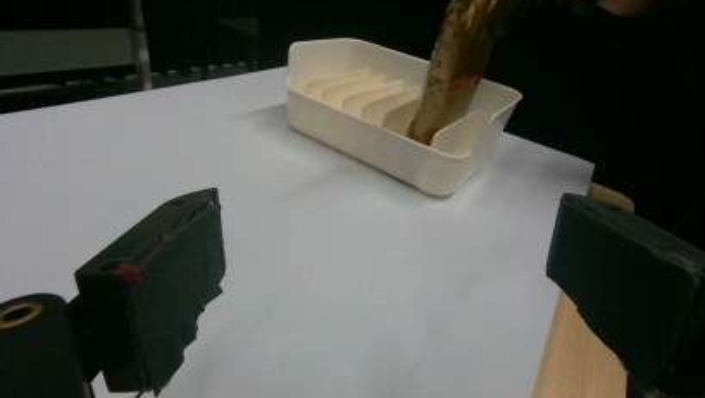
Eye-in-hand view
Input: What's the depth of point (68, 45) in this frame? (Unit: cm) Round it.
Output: Along the camera's viewing axis, point (68, 45) is 139cm out.
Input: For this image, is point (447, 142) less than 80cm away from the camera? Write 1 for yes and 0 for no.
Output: 1
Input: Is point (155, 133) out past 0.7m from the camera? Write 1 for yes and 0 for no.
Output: 0
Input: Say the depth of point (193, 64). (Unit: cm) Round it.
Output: Point (193, 64) is at a depth of 234cm.
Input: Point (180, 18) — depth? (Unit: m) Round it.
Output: Looking through the camera, point (180, 18) is about 2.14m away.
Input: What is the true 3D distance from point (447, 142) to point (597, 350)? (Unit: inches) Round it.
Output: The estimated distance from point (597, 350) to point (447, 142) is 8in.
